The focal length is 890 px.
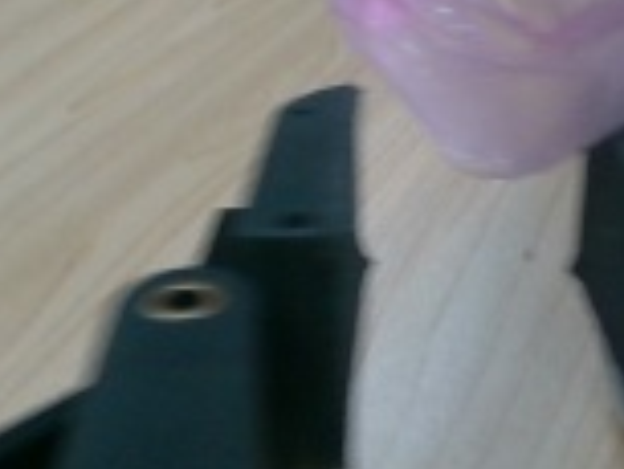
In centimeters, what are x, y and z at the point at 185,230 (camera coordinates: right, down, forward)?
(-3.9, -0.2, 28.4)

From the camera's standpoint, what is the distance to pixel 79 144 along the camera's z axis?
1.068 feet

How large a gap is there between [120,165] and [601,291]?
9.36 inches

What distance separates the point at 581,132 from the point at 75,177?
0.243m

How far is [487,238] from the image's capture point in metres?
0.256

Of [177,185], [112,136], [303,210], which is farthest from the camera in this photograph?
[112,136]

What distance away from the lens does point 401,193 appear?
0.275 meters

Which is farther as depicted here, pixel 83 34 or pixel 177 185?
pixel 83 34

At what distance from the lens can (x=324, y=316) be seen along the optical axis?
8.2 cm

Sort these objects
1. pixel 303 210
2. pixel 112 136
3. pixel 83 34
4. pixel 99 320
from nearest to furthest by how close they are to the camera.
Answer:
pixel 303 210 → pixel 99 320 → pixel 112 136 → pixel 83 34

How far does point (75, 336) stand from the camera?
264 millimetres

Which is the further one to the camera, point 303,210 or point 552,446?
point 552,446

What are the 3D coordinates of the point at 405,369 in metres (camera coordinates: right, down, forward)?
(0.025, 0.035, 0.233)

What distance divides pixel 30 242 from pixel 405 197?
0.121 m

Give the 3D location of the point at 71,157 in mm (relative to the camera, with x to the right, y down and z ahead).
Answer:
(-84, -28, 322)

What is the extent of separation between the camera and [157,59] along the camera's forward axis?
35.3 centimetres

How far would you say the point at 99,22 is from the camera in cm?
38.1

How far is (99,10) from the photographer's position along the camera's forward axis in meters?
0.388

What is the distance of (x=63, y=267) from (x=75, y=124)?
0.072m

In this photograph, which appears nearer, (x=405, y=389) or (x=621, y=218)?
(x=621, y=218)

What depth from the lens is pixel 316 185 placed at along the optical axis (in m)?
0.089

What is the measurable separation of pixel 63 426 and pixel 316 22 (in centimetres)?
29.2
